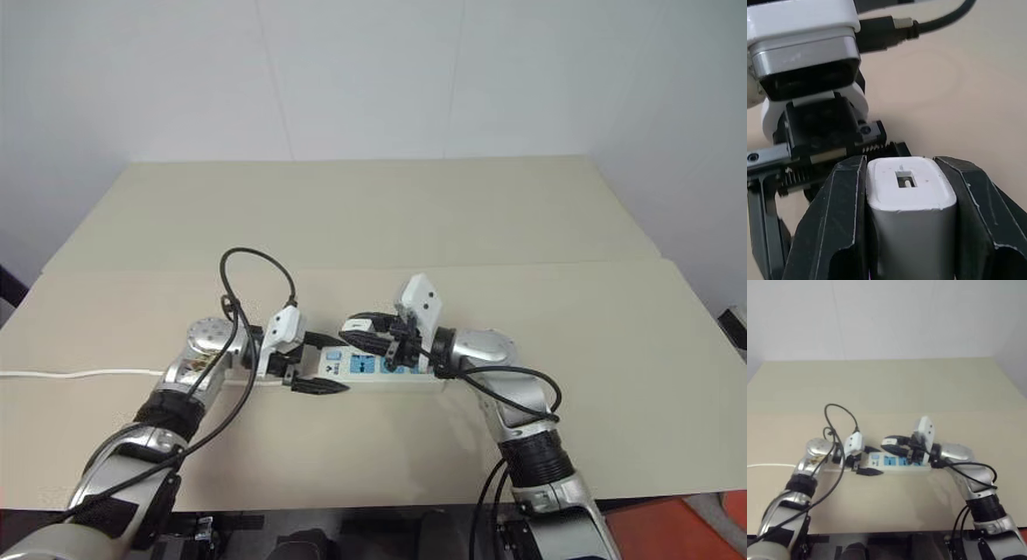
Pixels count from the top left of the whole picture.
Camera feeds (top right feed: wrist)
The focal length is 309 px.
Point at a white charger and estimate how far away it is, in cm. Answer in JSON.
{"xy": [911, 216], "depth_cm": 6.9}
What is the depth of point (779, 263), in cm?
11.9
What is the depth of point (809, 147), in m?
0.147
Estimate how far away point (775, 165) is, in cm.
14.9
